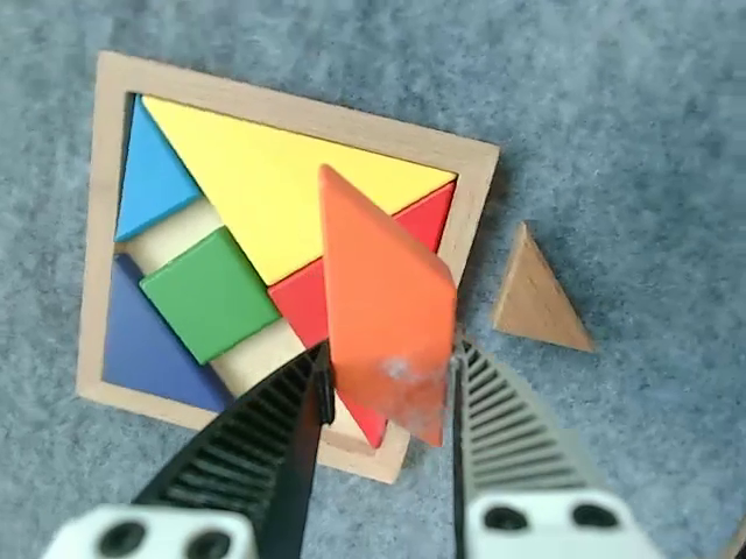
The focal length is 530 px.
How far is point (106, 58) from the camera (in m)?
0.15
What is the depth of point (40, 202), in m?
0.18
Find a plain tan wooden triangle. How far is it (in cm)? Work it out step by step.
Position in the image: (537, 305)
Edges: (492, 322), (561, 284)
Span in the image = √((561 − 492)² + (322 − 284)²) = 79 px
Actual span ≈ 2.4 cm
Distance = focal length × actual span ÷ span in the image = 530 × 2.4 ÷ 79 = 16.1 cm
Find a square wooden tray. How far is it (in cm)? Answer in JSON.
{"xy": [304, 113], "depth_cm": 15.2}
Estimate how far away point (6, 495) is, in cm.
22.0
